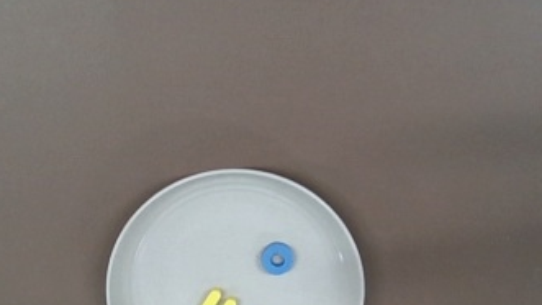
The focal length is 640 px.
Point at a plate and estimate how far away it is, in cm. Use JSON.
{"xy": [236, 277], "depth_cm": 50.5}
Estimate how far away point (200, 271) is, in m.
0.50
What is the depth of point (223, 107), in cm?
46.8
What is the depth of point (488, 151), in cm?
48.4
